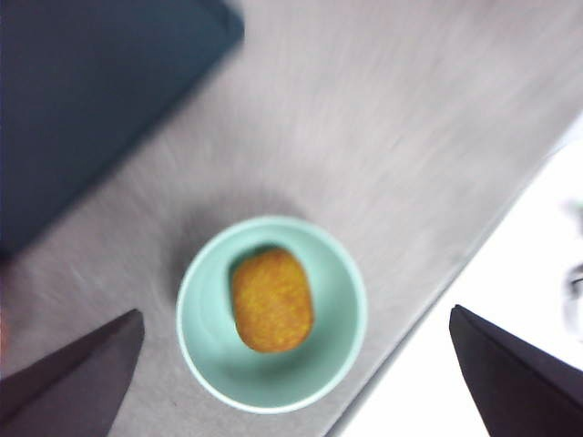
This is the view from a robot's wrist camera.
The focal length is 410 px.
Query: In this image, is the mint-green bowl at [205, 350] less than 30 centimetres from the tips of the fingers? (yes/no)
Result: Yes.
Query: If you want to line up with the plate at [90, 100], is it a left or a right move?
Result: Left.
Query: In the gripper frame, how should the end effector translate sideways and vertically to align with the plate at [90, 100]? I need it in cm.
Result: Left by 16.2 centimetres, up by 4.4 centimetres.
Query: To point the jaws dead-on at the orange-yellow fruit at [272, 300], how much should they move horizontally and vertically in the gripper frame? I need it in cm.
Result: Left by 1.9 centimetres, down by 8.0 centimetres.
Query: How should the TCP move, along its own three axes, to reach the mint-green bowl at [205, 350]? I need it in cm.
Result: Left by 6.4 centimetres, down by 11.2 centimetres, forward by 12.9 centimetres.
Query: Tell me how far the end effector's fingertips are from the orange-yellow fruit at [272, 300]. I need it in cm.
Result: 16.2 centimetres.
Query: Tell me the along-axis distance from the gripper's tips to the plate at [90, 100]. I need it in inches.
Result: 9.0 inches.
